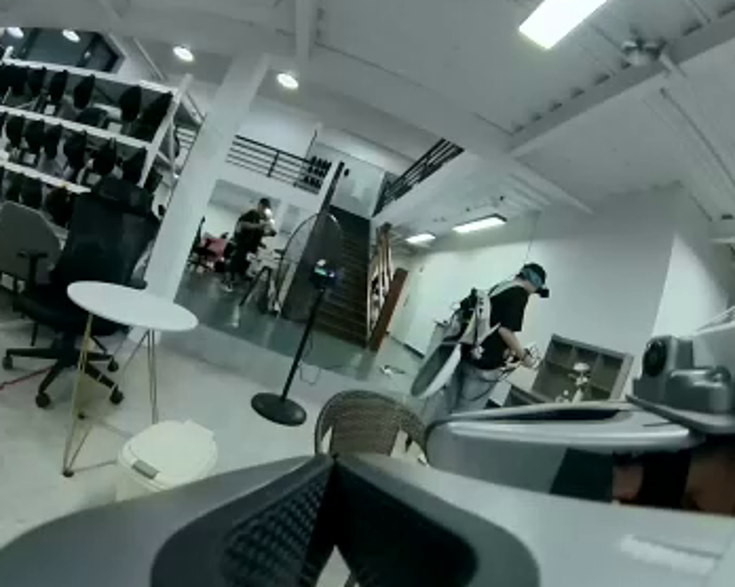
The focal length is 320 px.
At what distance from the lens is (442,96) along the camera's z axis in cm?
255.2

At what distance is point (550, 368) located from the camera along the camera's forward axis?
2.884 metres

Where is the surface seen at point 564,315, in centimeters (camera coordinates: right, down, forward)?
(203.1, 21.9, 304.3)

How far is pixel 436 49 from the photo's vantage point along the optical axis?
2045 mm

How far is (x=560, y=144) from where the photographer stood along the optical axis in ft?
8.109

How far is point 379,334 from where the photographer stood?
15.228 ft

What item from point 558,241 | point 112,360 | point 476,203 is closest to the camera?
point 112,360

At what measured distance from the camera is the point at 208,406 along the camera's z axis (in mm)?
1741

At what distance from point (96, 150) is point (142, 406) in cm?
168.6

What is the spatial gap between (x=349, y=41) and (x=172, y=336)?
2.814 m

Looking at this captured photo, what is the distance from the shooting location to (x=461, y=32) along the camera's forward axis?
181.5 cm

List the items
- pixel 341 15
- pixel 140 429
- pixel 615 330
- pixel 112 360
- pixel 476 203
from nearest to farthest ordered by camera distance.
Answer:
1. pixel 140 429
2. pixel 112 360
3. pixel 341 15
4. pixel 615 330
5. pixel 476 203

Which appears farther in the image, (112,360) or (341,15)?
(341,15)

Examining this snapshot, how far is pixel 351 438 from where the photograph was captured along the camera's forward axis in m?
0.990

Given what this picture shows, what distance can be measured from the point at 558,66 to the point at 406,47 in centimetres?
110.9

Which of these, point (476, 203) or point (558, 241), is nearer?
point (558, 241)

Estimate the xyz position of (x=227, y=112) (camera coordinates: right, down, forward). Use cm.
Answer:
(-109.6, -146.1, 221.3)

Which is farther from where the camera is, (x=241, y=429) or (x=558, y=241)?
(x=558, y=241)

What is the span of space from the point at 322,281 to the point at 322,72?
1.822 metres

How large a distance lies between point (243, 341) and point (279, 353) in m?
0.314

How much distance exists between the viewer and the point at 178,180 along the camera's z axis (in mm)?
2125

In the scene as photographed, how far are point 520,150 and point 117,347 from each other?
357.4 centimetres

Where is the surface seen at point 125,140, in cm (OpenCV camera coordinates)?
(-152.2, -100.1, 160.0)
